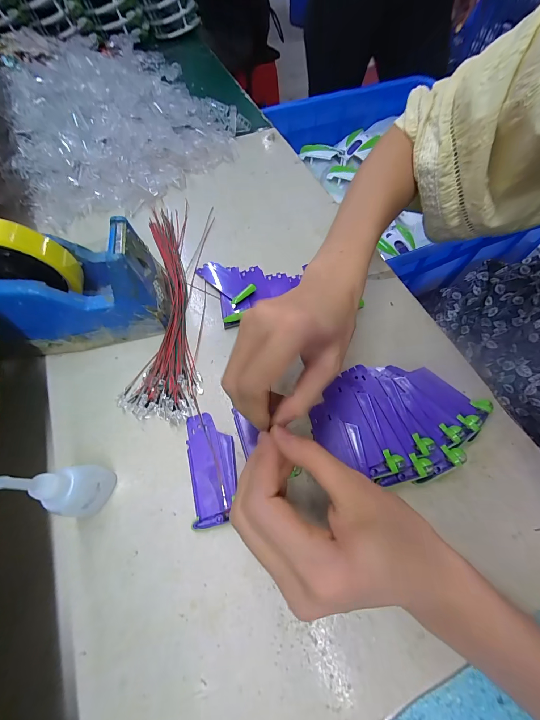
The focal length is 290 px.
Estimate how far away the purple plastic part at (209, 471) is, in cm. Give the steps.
Edges: (206, 413), (214, 526)
True span ≈ 9.5 cm
Apparent span = sqrt((214 - 206)^2 + (526 - 413)^2) = 113 px
Depth = focal length * true span / apparent span = 290 * 9.5 / 113 = 24.4 cm
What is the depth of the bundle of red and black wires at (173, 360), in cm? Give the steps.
Edges: (186, 211), (152, 415)
True span ≈ 23.0 cm
Apparent span = sqrt((186 - 152)^2 + (415 - 211)^2) = 207 px
Depth = focal length * true span / apparent span = 290 * 23.0 / 207 = 32.2 cm
